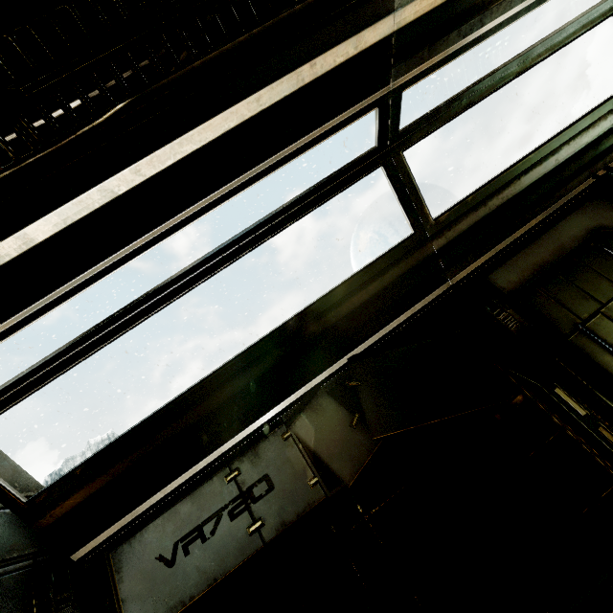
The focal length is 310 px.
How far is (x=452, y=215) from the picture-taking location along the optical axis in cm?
253

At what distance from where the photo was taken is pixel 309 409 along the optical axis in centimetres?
242

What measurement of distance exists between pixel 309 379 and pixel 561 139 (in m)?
3.00

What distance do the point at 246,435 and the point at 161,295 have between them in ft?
4.09

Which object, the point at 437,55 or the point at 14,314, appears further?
the point at 437,55

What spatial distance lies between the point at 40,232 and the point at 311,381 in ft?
6.24

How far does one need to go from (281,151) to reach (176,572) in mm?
2858

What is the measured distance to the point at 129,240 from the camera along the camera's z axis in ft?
5.49

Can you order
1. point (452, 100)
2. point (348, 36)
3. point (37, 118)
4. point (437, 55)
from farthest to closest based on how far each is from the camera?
point (452, 100), point (437, 55), point (348, 36), point (37, 118)

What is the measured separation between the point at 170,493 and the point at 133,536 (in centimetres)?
37

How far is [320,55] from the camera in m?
1.54

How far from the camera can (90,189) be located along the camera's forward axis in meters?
1.40

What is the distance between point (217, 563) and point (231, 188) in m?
2.47

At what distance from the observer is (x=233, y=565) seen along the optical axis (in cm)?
207

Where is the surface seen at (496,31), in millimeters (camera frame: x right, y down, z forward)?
(1283, -1858, 2068)

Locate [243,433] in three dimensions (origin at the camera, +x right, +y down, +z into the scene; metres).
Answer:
(-0.49, 0.99, 2.40)

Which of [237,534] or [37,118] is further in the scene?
[237,534]

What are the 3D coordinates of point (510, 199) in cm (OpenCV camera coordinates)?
(175, -92, 264)

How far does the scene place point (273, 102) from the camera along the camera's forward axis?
5.17 ft

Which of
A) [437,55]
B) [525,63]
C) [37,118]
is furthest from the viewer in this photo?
[525,63]

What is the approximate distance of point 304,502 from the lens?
2.15 m

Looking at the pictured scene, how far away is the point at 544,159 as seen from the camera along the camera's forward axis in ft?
8.72

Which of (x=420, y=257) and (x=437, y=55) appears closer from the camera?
(x=437, y=55)
